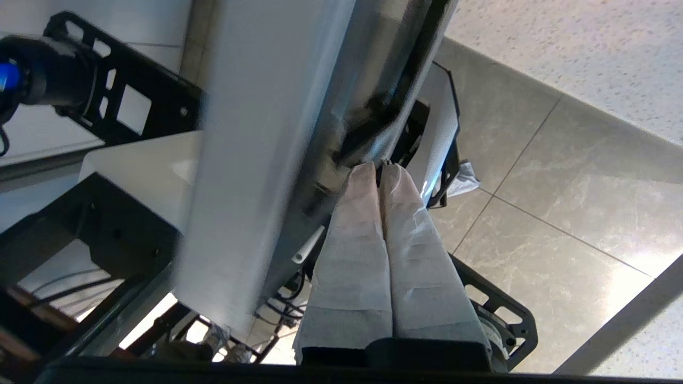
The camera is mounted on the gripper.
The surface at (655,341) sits 14.2 in from the camera.
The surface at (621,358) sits 14.8 in from the camera.
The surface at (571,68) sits 11.8 in from the camera.
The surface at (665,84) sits 11.3 in from the camera.
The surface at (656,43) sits 11.0 in from the camera.
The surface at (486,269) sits 45.3 in from the camera.
